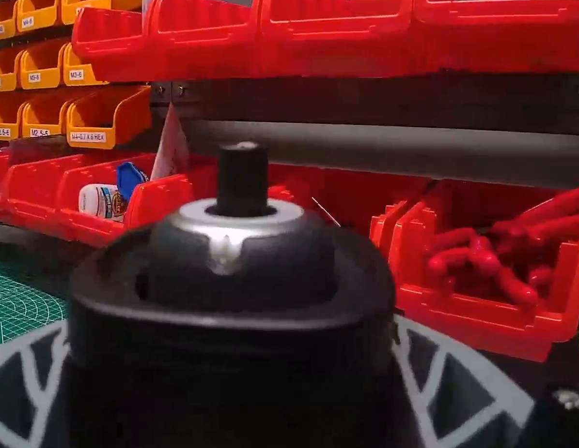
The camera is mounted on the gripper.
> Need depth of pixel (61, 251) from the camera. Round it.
26 inches
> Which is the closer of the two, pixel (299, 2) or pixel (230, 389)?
pixel (230, 389)
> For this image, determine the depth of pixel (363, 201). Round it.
17 inches
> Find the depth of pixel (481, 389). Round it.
3 inches
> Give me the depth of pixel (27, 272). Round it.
23 inches
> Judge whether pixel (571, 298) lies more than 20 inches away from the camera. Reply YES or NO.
NO
